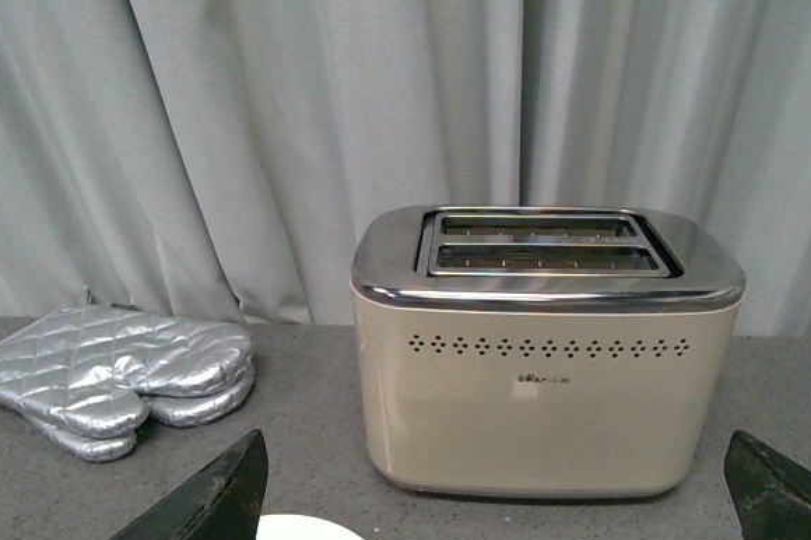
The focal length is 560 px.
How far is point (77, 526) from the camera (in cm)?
40.3
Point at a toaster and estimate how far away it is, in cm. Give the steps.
Location: (543, 344)
Opposite edges: (358, 352), (725, 352)
Size in the image = 725 - 358 = 367 px
Real size: about 23.4 cm
Distance from the camera = focal length * real size / size in the image = 560 * 23.4 / 367 = 35.7 cm
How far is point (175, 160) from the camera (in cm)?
53.4
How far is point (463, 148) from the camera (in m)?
0.551
